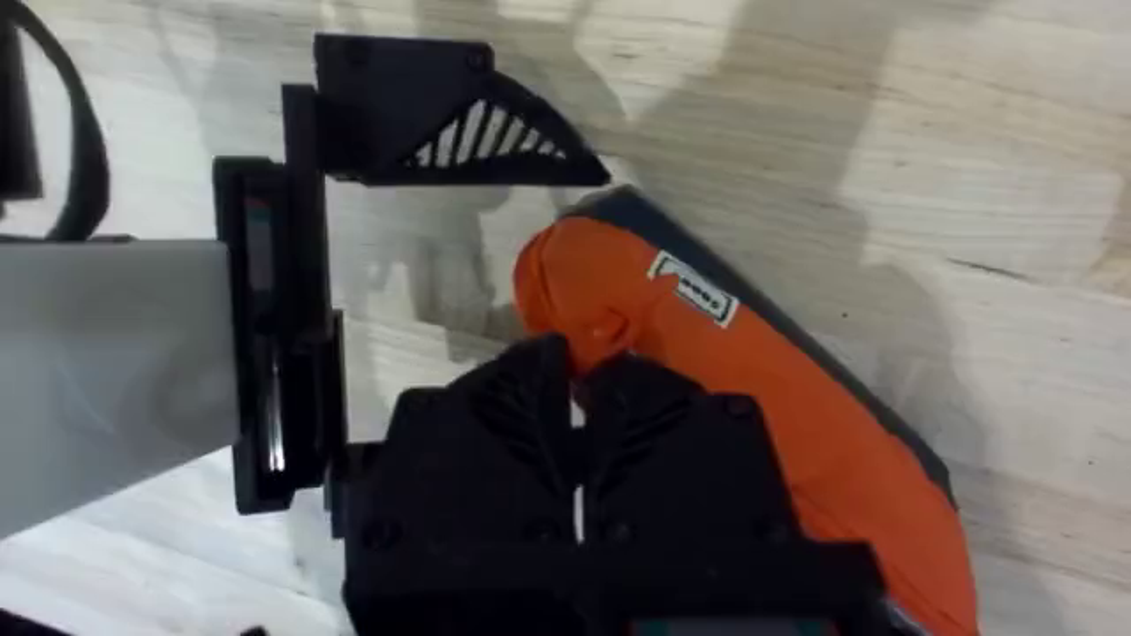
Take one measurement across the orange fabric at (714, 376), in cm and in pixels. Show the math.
True size ~ 20.1 cm
Edges: (532, 242), (969, 565)
Apparent size = sqrt((969 - 532)**2 + (565 - 242)**2) = 543 px
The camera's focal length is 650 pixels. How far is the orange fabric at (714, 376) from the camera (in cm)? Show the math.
Distance from the camera = focal length * true size / apparent size = 650 * 20.1 / 543 = 24.1 cm
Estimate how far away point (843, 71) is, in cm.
25.3
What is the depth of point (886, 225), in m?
0.269
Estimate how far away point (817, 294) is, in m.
0.286
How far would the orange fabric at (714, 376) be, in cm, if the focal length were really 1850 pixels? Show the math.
Distance from the camera = focal length * true size / apparent size = 1850 * 20.1 / 543 = 68.5 cm
